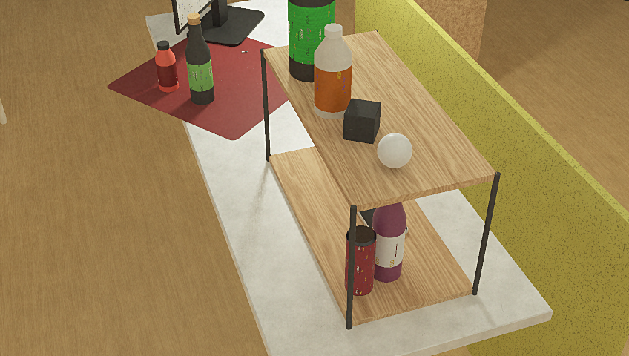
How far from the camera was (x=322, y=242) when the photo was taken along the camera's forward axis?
4.852ft

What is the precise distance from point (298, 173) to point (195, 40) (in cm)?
42.7

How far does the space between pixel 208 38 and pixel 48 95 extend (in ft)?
4.77

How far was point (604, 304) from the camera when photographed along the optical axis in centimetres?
151.0

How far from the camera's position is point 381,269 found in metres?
1.38

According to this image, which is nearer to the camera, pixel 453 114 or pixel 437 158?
pixel 437 158

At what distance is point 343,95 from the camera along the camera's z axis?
1306 mm

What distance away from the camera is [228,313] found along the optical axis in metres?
2.32

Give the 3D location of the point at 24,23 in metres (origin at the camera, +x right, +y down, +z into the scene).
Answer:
(-1.485, -0.791, 3.825)

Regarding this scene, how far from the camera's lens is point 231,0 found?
4.02m

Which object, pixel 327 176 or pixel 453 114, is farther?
pixel 453 114

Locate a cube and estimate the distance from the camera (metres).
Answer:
[362, 121], 1.249 metres

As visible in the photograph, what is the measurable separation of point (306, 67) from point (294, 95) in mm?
60

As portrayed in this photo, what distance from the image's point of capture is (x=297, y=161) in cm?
168.2

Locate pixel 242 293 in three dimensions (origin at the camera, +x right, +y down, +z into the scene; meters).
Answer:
(-0.231, 0.368, 2.389)

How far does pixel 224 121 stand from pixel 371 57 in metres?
0.48

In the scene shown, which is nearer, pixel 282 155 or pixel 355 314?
pixel 355 314

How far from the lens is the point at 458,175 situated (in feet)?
3.96
